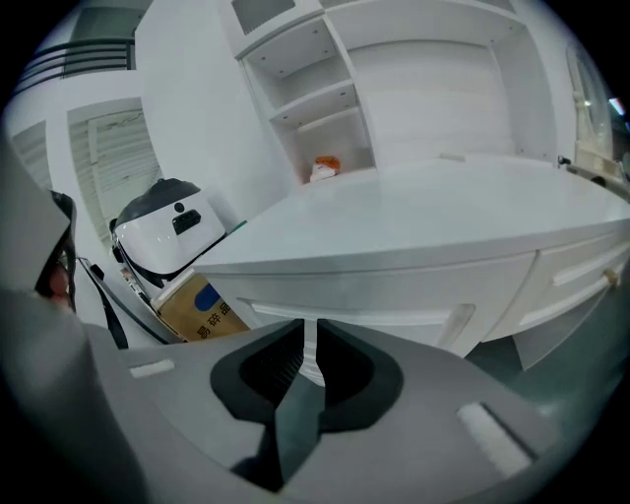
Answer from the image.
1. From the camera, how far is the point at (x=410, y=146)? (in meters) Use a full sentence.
The depth of the point at (x=410, y=146) is 0.427 meters.
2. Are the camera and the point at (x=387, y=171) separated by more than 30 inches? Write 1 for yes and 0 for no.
0
